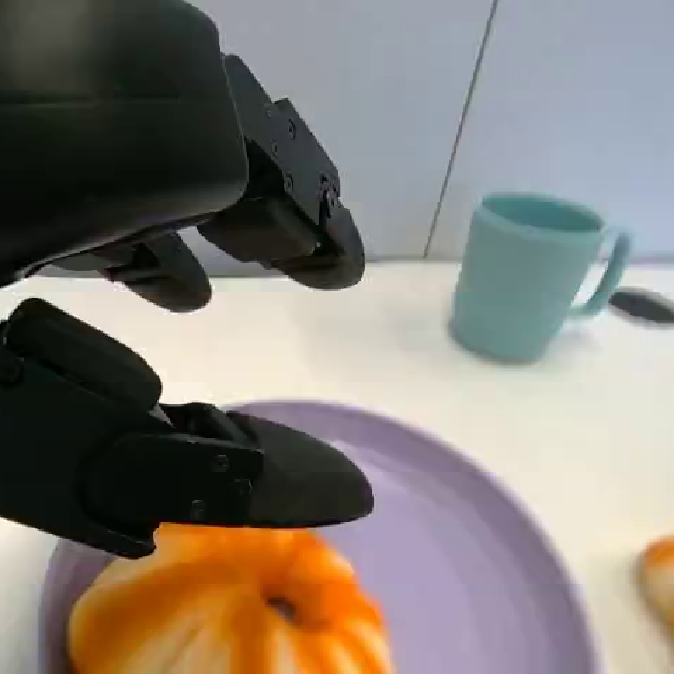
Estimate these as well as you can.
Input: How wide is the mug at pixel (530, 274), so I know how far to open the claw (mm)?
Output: 99 millimetres.
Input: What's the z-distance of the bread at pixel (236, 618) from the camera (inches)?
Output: 6.8 inches.
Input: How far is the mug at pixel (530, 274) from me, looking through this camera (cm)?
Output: 31.8 centimetres.
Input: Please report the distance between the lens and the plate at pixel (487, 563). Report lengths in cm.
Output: 22.8 centimetres.
